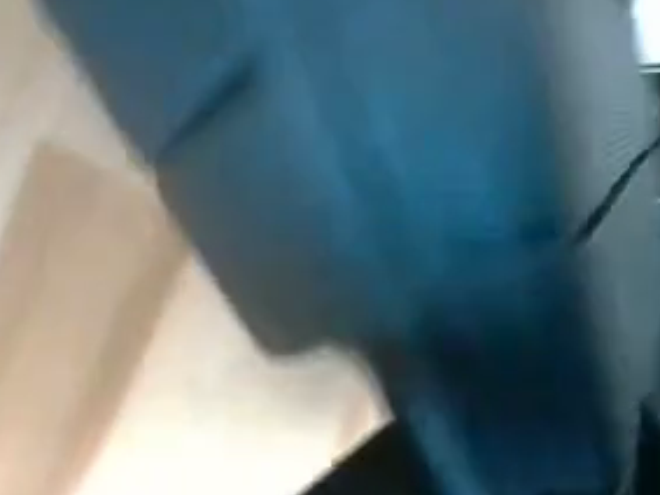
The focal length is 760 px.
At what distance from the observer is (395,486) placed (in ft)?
0.24

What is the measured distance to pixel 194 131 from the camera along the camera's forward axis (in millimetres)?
69

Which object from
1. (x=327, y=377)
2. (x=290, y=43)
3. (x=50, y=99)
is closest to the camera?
(x=290, y=43)

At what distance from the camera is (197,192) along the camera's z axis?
73mm

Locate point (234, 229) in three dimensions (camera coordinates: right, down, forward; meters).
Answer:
(-0.008, -0.002, 0.074)

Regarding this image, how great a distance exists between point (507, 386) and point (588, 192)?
2.0cm

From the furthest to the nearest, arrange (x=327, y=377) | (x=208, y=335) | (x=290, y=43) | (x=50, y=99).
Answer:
(x=327, y=377) → (x=208, y=335) → (x=50, y=99) → (x=290, y=43)

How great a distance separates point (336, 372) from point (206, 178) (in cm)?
11.5

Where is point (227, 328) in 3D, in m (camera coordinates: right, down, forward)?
(-0.020, 0.016, 0.159)

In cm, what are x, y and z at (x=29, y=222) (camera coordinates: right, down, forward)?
(-4.7, -0.4, 13.3)

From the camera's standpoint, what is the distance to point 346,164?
0.07 m

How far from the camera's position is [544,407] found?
7.2 centimetres

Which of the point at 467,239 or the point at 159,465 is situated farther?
the point at 159,465

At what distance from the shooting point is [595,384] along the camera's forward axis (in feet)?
0.23

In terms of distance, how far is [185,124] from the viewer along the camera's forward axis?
69 millimetres

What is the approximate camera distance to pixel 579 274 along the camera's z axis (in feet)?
0.22

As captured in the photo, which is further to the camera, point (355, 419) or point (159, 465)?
point (355, 419)

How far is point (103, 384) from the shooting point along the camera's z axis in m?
0.14

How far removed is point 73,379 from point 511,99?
10.2 cm

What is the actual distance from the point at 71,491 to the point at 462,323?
0.09 meters

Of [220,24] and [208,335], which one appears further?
[208,335]

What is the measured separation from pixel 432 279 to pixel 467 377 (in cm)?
1.1

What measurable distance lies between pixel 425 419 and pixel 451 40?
0.04 metres
